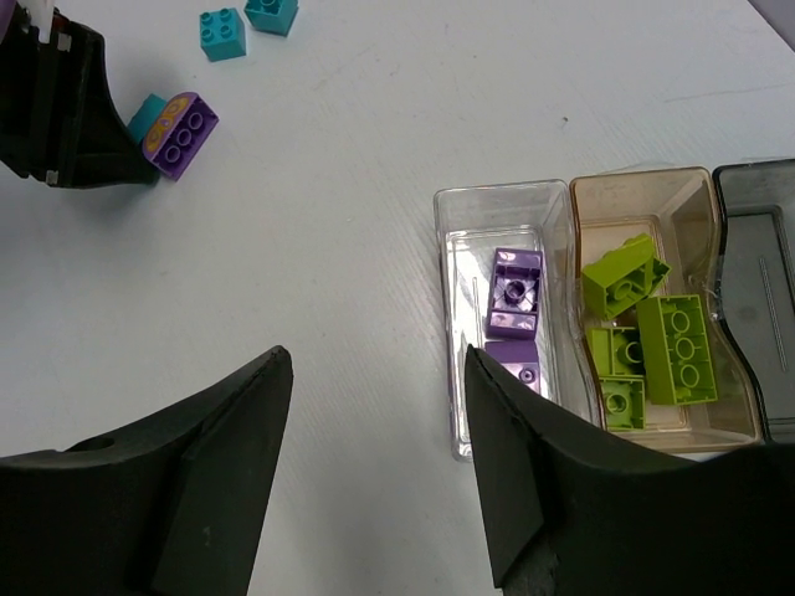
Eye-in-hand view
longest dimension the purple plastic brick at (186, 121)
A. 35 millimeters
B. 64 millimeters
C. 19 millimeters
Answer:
B
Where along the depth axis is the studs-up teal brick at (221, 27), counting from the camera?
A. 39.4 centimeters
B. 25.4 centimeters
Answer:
A
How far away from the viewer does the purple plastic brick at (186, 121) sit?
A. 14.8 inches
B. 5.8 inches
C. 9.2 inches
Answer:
A
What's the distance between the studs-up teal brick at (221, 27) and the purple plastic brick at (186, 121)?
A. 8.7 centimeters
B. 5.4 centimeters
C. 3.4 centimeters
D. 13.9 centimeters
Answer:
A
